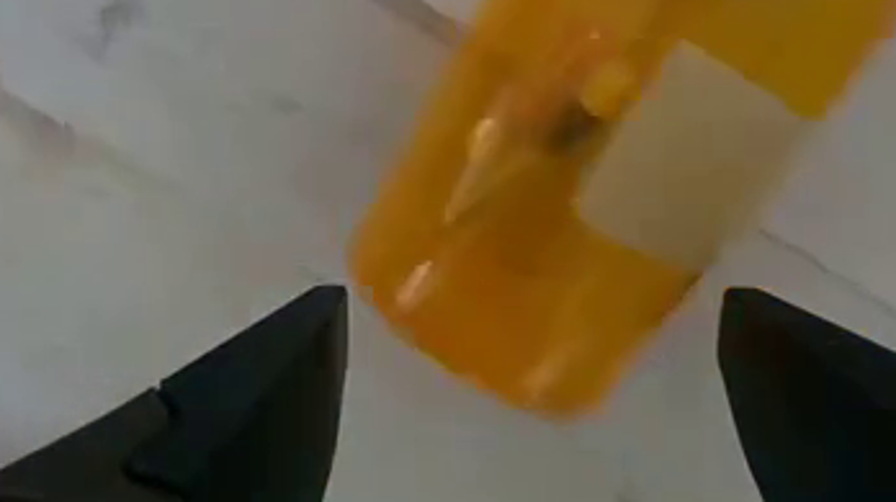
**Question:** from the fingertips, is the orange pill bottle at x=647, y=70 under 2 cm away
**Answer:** nope

